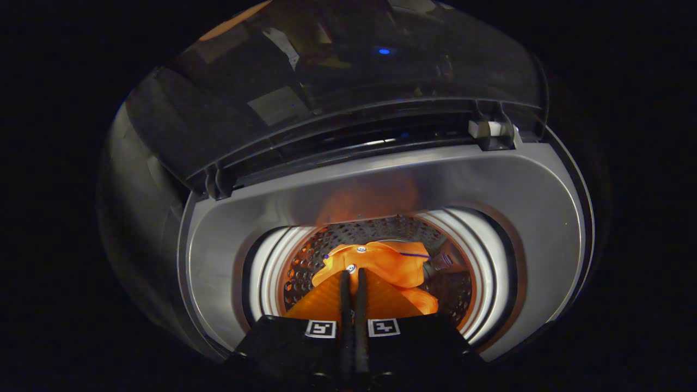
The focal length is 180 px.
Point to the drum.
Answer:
(451, 294)

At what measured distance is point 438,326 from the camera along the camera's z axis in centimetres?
5.0

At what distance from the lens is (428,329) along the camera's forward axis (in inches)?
1.94

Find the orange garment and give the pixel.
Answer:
[381, 267]

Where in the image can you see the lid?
(337,82)
